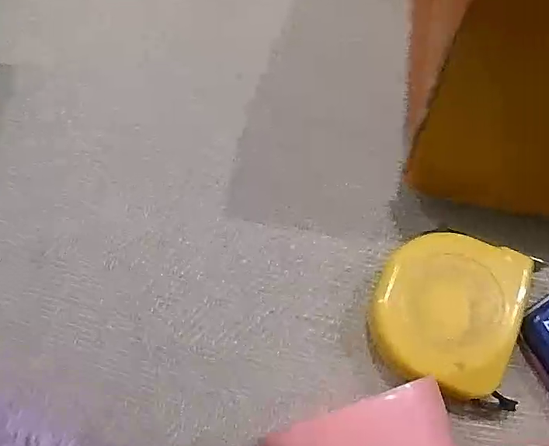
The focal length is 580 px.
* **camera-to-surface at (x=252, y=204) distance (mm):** 199
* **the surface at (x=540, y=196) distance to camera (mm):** 190
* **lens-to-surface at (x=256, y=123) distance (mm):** 215
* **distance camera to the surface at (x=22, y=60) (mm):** 231
